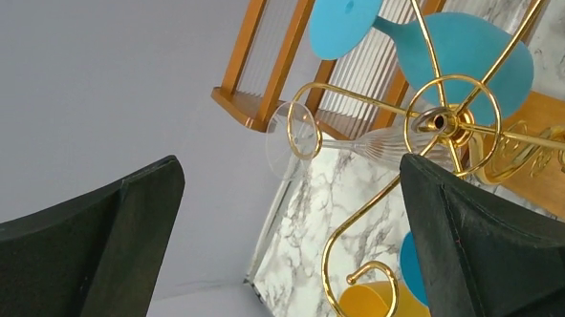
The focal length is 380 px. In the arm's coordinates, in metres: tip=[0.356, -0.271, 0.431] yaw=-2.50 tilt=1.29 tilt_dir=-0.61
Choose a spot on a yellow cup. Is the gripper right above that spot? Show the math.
Yellow cup: pixel (366, 302)
Going straight down, the gripper lands at: (562, 197)
Gap right in the image ≈ -0.188 m
Gap up in the image ≈ -0.113 m
Image right, in the arm's axes = (cos(yaw), sin(yaw)) = (cos(-2.50), sin(-2.50)) = (-0.801, -0.598)
Image up, in the arm's axes = (-sin(yaw), cos(yaw)) = (0.598, -0.801)
Move = gap right × image right + gap up × image up = -0.188 × (-0.801, -0.598) + (-0.113) × (0.598, -0.801) = (0.083, 0.203) m
Goal = tip + move = (0.356, -0.271) + (0.083, 0.203) = (0.439, -0.068) m
Length of the move = √(0.083² + 0.203²) = 0.219 m
Lined up (within 0.02 m)? 0.219 ≥ 0.02, so no
